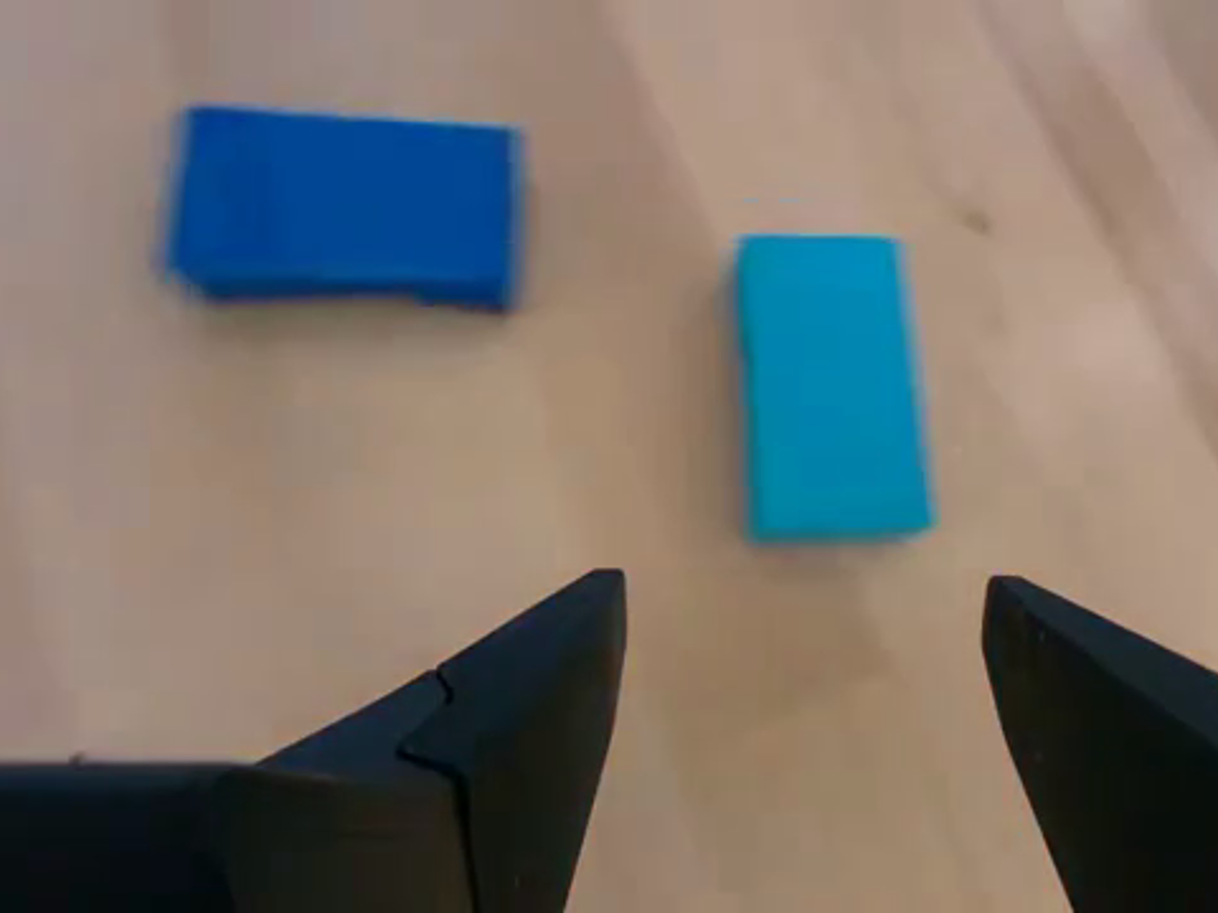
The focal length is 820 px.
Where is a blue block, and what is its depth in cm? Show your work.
Position in the image: (833, 414)
Endpoints: (824, 237), (842, 539)
Span in pixels = √((842 - 824)² + (539 - 237)²) = 303 px
True span ≈ 6.2 cm
Depth = focal length · true span / span in pixels = 820 · 6.2 / 303 = 16.8 cm
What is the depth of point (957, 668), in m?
0.168
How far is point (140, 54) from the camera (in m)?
0.169
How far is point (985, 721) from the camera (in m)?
0.166
